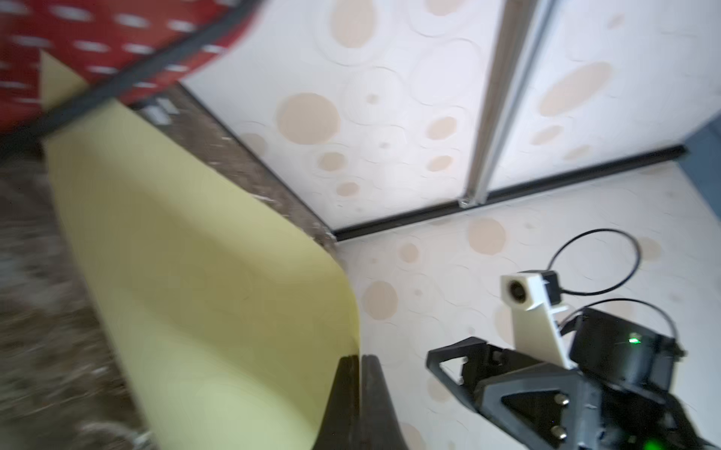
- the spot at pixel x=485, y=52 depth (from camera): 14in
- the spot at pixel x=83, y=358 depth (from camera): 6in
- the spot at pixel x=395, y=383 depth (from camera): 26in
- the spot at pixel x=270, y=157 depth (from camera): 19in
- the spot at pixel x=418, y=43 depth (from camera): 13in
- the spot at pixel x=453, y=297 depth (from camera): 27in
